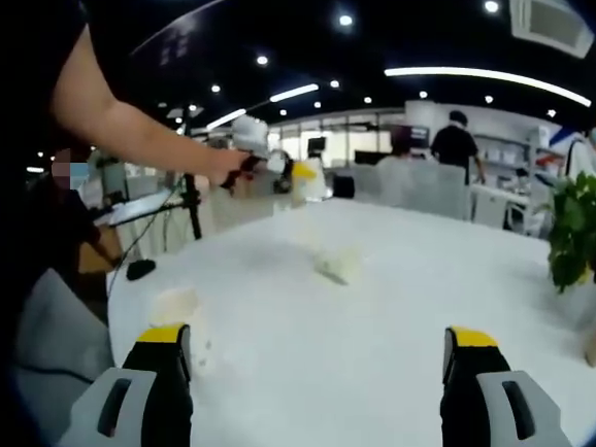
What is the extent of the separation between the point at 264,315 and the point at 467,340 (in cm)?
32.8

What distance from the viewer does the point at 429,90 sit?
3.62 meters

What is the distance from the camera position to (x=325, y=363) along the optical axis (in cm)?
24.4

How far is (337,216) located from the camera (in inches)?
36.18

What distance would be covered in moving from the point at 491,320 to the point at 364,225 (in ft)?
1.92

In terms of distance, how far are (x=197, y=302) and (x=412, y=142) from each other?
3.12m

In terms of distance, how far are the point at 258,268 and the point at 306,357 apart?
0.29 metres

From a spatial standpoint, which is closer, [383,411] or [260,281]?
[383,411]

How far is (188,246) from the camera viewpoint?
0.66m

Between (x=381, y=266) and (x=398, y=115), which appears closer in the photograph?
(x=381, y=266)

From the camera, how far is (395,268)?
0.47 m

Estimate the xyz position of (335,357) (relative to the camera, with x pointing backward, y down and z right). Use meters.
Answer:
(-0.252, 0.181, 0.048)

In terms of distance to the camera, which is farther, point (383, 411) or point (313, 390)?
point (313, 390)

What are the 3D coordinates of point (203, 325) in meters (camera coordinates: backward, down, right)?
(-0.212, 0.114, -0.109)

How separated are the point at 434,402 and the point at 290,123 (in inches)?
256.85

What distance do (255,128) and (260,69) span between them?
3.97 meters

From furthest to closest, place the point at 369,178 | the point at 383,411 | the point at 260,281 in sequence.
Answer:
the point at 369,178, the point at 260,281, the point at 383,411

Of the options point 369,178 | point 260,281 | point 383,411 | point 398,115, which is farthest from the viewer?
point 398,115

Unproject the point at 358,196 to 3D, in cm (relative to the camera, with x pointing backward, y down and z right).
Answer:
(-232.5, -30.4, 65.8)

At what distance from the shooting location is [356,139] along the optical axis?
5.44m

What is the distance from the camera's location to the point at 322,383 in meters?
0.21

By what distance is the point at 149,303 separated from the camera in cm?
36.2

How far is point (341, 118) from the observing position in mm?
5411
